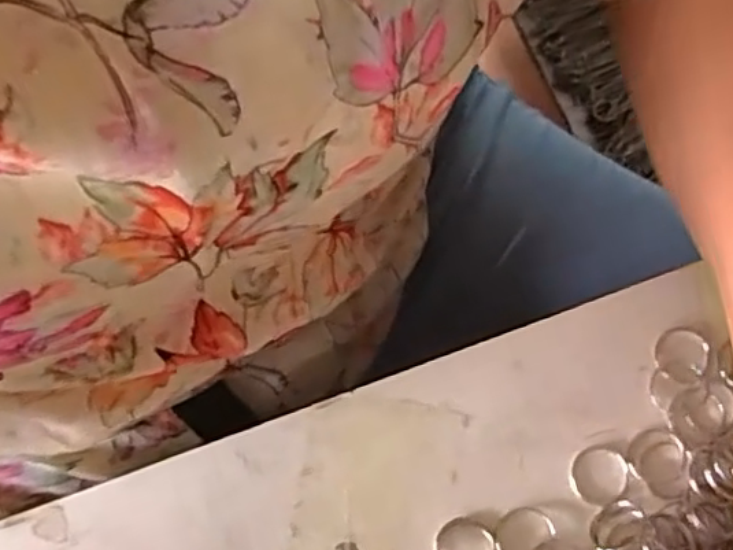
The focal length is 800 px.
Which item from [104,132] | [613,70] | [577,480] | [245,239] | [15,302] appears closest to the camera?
[104,132]

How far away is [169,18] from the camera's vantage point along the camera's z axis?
0.640 feet

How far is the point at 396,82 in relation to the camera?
0.236 metres

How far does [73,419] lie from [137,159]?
5.26 inches

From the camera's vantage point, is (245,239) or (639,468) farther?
(639,468)

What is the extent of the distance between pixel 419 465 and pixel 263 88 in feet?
0.565

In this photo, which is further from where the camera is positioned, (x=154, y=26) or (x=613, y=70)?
(x=613, y=70)

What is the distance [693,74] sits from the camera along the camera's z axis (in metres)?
0.280

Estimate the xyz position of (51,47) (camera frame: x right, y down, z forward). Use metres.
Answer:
(-0.062, -0.044, 0.183)

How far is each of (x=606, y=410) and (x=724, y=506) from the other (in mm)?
62

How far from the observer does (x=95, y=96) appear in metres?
0.187

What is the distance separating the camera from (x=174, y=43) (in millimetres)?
197

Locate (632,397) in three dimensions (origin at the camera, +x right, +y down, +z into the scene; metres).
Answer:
(0.113, 0.052, 0.323)

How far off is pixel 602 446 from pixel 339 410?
111 mm

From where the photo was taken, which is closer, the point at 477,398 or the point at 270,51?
the point at 270,51

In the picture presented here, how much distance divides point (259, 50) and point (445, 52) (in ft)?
0.209

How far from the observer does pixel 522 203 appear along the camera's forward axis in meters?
0.428

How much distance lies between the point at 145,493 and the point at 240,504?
36 millimetres

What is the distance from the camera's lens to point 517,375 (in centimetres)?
33.0

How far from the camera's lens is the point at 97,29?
188mm

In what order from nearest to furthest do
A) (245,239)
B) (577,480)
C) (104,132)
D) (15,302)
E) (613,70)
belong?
1. (104,132)
2. (15,302)
3. (245,239)
4. (577,480)
5. (613,70)

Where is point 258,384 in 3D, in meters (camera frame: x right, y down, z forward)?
(-0.046, 0.050, 0.360)

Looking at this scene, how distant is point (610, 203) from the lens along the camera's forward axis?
43.8cm
